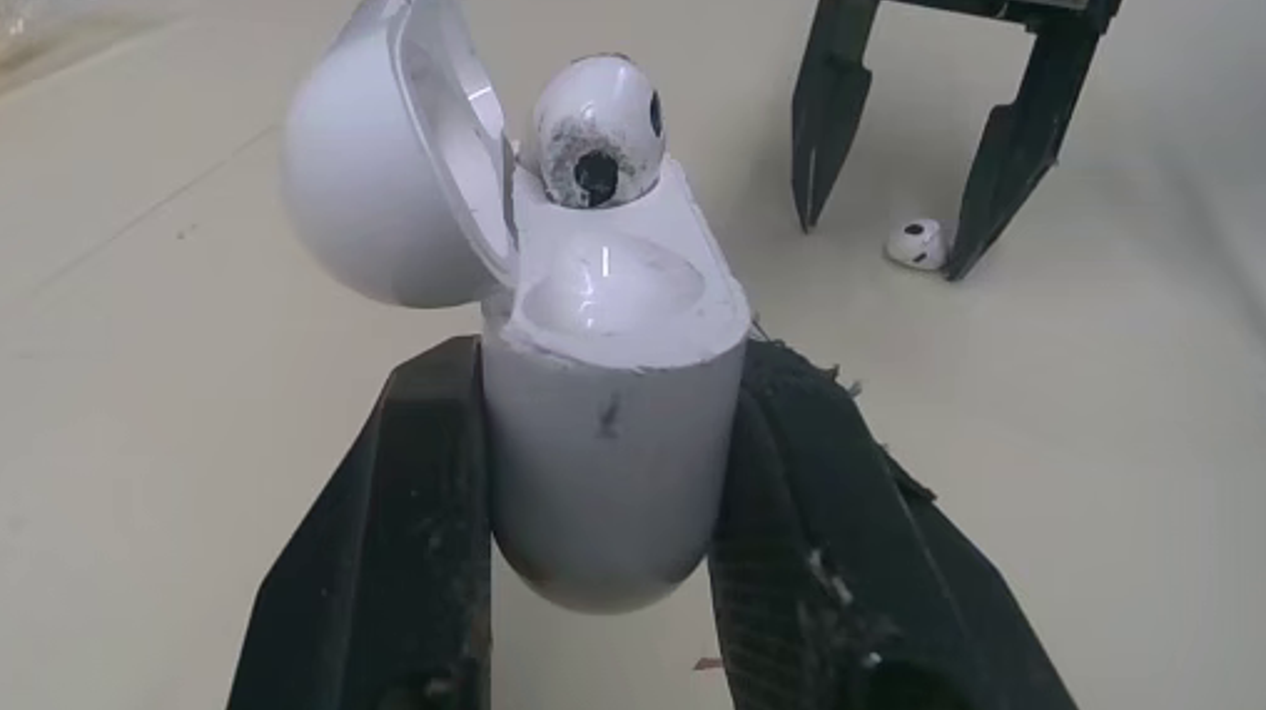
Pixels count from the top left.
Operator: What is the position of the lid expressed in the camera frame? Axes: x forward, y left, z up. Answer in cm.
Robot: (6.9, 0.8, 0.9)
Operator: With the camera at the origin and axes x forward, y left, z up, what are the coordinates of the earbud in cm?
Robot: (7.9, -0.7, 1.3)
